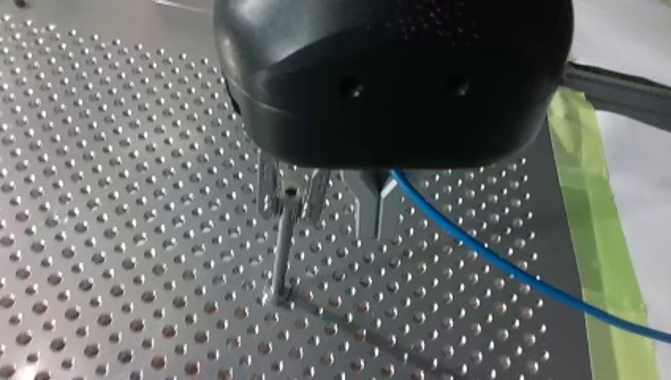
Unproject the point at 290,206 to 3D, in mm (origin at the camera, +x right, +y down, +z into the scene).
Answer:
(-25, 1, 233)

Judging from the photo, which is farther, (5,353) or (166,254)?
(166,254)

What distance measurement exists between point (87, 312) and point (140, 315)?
3.1cm

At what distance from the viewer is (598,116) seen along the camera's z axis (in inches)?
18.77

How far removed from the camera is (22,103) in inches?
15.01

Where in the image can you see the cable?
[508,269]

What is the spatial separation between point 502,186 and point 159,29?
34.6 centimetres

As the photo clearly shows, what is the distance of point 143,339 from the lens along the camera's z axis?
0.298m

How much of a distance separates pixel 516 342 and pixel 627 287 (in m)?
0.114

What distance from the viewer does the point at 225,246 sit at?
0.341 metres

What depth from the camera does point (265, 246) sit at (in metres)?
0.346

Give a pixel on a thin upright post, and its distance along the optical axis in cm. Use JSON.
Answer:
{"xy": [282, 244], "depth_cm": 26.8}

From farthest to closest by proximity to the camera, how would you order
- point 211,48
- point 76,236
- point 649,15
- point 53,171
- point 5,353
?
point 649,15
point 211,48
point 53,171
point 76,236
point 5,353

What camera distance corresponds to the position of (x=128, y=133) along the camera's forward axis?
0.381m

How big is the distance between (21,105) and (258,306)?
253 millimetres

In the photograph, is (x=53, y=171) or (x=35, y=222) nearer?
(x=35, y=222)

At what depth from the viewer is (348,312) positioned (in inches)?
12.98

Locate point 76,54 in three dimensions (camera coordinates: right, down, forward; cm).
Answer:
(-22.9, -13.1, 41.9)

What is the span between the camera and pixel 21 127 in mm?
369
